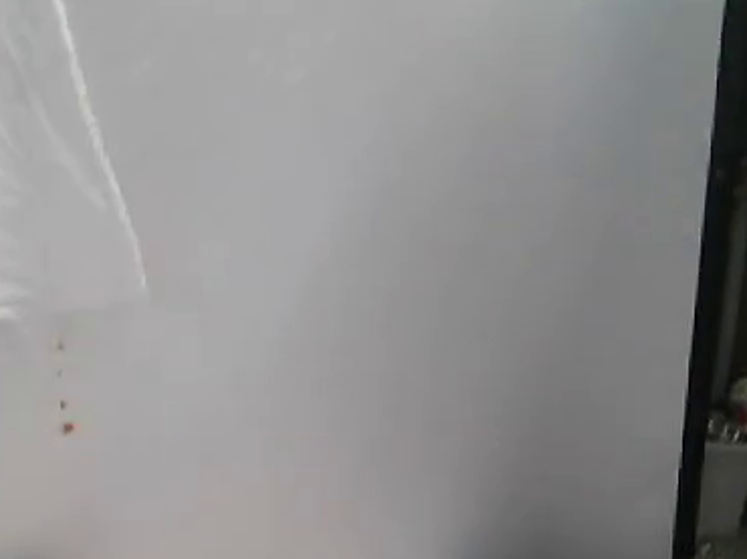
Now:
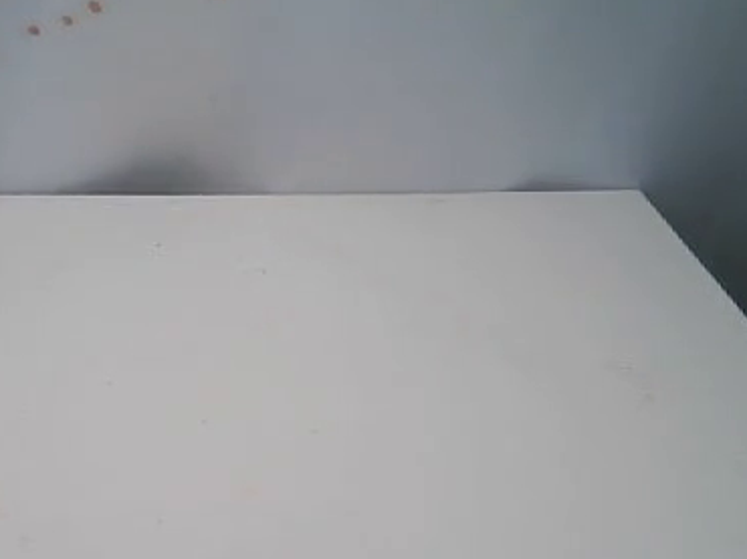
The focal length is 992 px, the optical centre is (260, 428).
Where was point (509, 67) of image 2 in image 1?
[326, 487]
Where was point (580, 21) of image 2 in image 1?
[382, 451]
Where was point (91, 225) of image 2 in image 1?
out of view
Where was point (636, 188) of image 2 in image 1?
out of view
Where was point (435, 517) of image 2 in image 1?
out of view
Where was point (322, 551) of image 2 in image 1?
out of view
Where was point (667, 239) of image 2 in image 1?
out of view
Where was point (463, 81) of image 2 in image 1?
[287, 498]
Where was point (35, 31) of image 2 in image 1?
out of view
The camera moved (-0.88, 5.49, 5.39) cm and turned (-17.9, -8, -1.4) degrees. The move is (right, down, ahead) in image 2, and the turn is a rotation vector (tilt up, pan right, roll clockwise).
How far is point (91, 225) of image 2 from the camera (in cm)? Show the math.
Same point in image 1: out of view, so can't triangulate
Depth by eye ≈ 67.1 cm
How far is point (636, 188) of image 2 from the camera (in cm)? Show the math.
Same point in image 1: out of view, so can't triangulate
Depth by eye ≈ 71.3 cm
